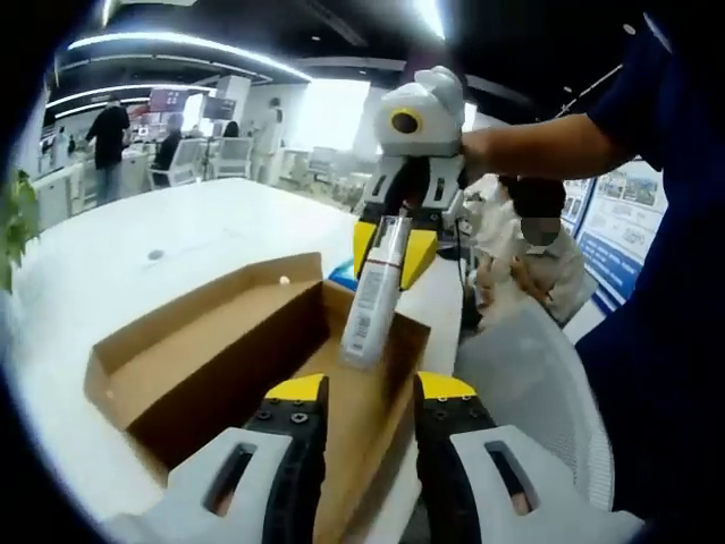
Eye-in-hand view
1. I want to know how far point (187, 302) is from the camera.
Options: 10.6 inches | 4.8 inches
10.6 inches
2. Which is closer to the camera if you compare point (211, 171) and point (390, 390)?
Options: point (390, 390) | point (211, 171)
point (390, 390)
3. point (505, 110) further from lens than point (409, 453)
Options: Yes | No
Yes
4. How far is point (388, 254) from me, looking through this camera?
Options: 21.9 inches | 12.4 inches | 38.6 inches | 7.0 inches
7.0 inches
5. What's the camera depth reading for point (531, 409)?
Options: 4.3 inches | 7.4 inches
7.4 inches
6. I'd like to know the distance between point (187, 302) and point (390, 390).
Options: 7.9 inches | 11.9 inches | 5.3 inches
11.9 inches
